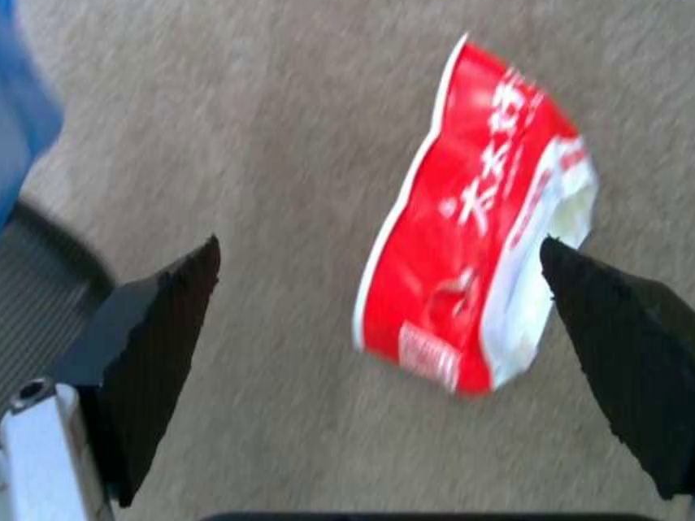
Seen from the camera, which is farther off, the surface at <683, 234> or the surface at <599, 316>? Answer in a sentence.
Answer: When the surface at <683, 234> and the surface at <599, 316> are compared by camera distance, the farther is the surface at <683, 234>.
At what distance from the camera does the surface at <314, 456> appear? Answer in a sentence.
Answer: By my estimate, the surface at <314, 456> is 241 millimetres from the camera.
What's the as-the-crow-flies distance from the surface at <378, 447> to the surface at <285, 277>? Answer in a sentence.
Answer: The Euclidean distance from the surface at <378, 447> to the surface at <285, 277> measures 96 millimetres.
